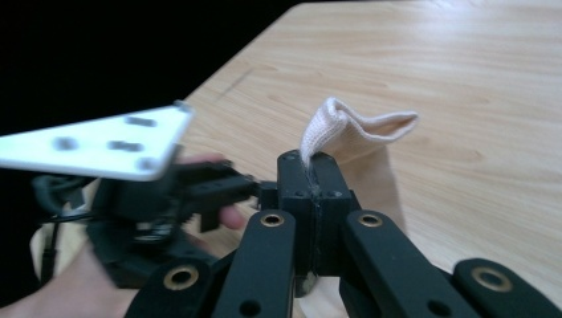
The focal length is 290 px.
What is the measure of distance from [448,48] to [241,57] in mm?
324

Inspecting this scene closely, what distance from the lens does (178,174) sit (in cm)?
19.4

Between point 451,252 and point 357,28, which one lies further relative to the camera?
point 357,28

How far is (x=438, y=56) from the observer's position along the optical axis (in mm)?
320

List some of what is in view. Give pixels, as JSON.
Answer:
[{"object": "lifted sock", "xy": [351, 125]}]

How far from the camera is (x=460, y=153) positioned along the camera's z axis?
9.22 inches

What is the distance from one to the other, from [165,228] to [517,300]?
156 mm

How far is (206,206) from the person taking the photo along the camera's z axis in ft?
0.640

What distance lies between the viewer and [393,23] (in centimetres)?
39.9

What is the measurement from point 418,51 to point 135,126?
321mm

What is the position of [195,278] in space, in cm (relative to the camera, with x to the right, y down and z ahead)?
(-1.6, 2.3, 5.4)

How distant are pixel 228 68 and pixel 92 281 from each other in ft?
1.383

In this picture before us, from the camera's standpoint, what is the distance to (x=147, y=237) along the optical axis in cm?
15.2

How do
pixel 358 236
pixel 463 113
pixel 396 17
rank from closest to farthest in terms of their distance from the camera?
pixel 358 236
pixel 463 113
pixel 396 17

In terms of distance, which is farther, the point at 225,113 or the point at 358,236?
the point at 225,113

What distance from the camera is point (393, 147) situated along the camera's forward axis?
0.263m

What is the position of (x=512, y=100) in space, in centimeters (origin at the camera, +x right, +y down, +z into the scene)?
(20.1, -5.1, 24.8)

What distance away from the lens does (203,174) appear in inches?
8.15
